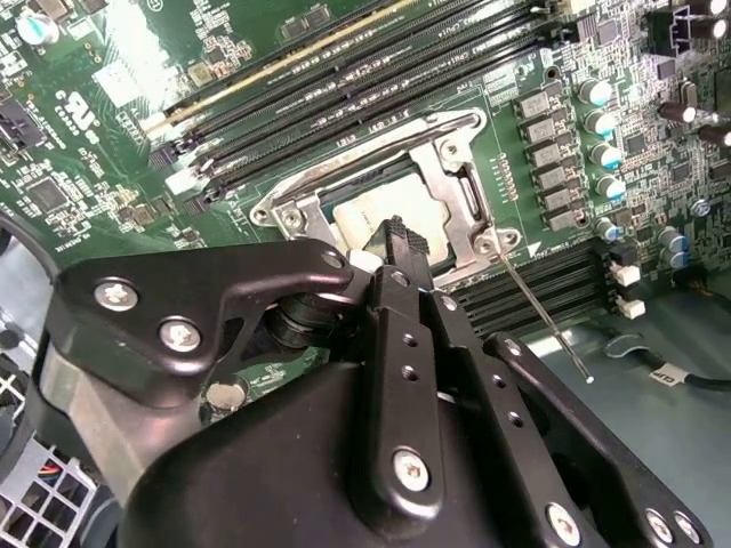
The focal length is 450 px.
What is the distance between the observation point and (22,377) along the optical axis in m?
0.232

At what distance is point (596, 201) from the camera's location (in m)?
0.195

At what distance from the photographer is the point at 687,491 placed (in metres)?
0.157

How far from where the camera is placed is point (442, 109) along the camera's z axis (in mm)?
173

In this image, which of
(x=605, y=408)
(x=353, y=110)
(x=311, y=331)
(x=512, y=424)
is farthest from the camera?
(x=605, y=408)

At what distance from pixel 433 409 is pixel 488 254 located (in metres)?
0.131

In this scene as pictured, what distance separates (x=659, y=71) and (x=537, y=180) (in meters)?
0.058

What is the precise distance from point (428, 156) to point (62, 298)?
13.6 centimetres

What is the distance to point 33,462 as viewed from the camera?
22.3 cm

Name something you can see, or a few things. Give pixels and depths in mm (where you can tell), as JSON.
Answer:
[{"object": "cpu cover", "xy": [451, 171], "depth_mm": 183}, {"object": "thin locking lever", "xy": [547, 317]}]

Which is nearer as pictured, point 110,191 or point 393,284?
point 393,284

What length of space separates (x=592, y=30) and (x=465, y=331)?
10.9 cm

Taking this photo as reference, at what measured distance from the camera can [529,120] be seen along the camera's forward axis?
17.5 centimetres

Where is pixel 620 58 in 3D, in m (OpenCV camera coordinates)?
(0.096, -0.079, 0.167)

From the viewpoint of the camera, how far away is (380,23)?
6.15 inches

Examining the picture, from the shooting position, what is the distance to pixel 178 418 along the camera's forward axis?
0.071 metres

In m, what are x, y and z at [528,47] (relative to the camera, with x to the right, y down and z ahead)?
(0.059, -0.080, 0.161)

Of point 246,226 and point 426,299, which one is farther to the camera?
point 246,226
